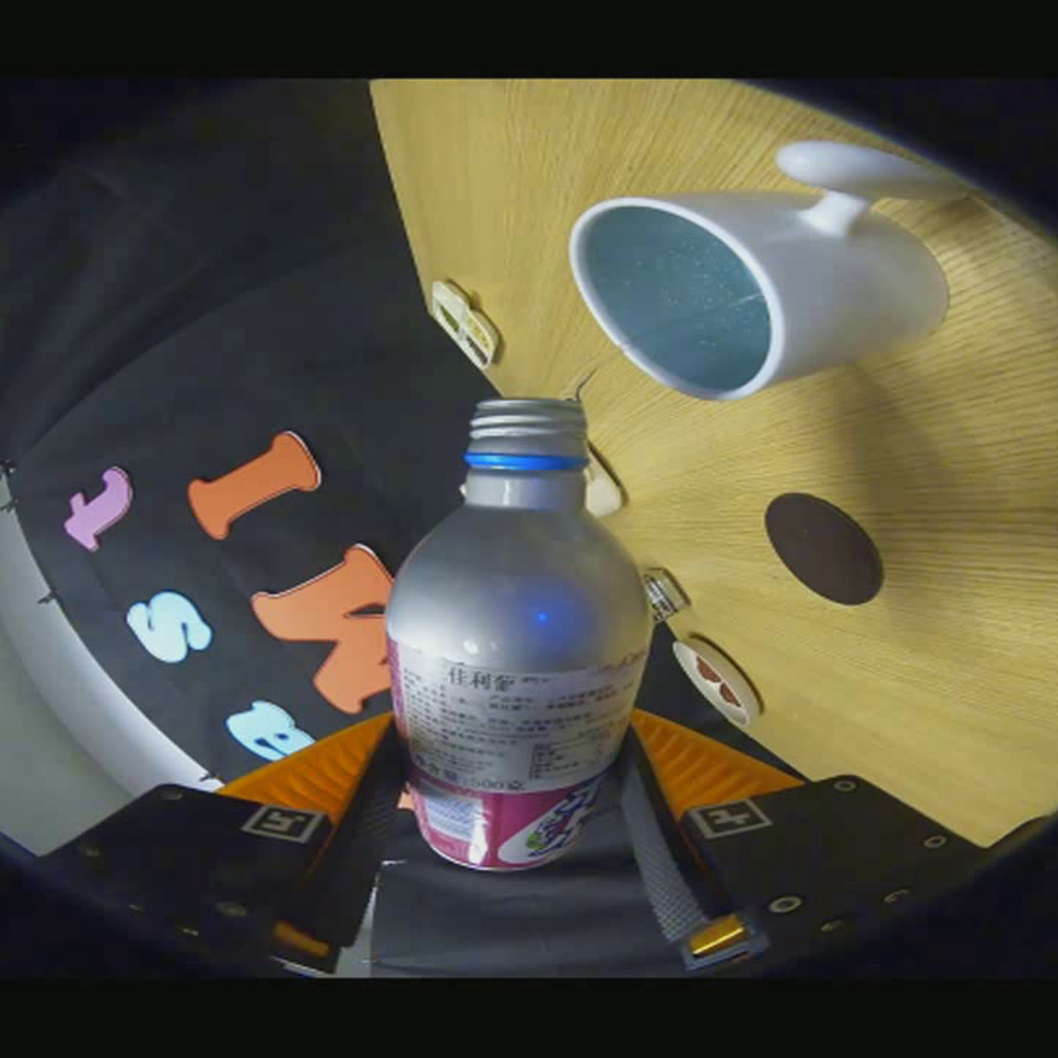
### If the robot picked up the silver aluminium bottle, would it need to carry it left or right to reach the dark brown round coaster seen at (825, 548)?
right

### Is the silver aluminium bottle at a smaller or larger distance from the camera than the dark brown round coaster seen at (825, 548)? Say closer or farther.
closer

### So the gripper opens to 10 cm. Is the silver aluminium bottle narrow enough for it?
yes

